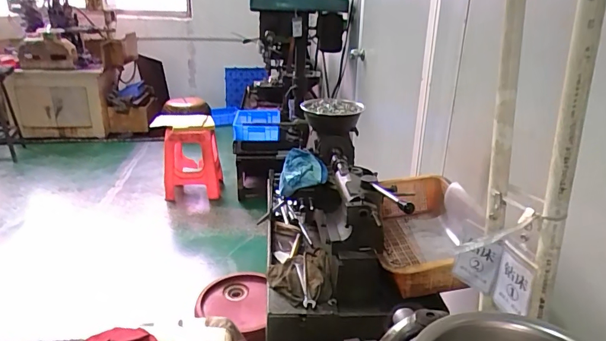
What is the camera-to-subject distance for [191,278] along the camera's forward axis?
253.5cm

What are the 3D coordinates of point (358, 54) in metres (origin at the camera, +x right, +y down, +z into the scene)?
(0.316, -0.657, 2.438)

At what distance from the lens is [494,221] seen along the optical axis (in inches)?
24.00

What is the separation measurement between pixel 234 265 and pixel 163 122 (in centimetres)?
104.2

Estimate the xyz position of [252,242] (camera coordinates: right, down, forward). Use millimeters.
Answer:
(-290, 417, 2476)

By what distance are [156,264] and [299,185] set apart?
6.454 feet

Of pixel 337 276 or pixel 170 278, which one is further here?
pixel 170 278

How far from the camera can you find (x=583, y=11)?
43.4cm

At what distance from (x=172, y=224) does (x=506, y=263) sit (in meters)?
2.482

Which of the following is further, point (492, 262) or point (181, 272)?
point (181, 272)

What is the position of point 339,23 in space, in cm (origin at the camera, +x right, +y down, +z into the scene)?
(22.6, -91.1, 265.7)

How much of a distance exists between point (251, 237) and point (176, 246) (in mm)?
527

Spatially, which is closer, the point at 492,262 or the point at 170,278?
the point at 492,262

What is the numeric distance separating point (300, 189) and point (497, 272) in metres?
0.504

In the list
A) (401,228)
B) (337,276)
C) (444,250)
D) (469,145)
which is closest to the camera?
(337,276)

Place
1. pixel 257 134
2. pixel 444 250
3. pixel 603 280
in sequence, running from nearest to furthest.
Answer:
pixel 603 280, pixel 444 250, pixel 257 134

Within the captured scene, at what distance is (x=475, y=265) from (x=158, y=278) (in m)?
2.351

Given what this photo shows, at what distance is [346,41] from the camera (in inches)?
108.12

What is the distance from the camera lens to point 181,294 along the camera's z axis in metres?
2.514

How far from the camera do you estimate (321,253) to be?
3.389ft

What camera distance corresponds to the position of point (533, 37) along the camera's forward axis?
811 millimetres

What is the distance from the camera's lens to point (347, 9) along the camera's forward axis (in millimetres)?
2603

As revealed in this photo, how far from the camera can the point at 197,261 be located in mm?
2575
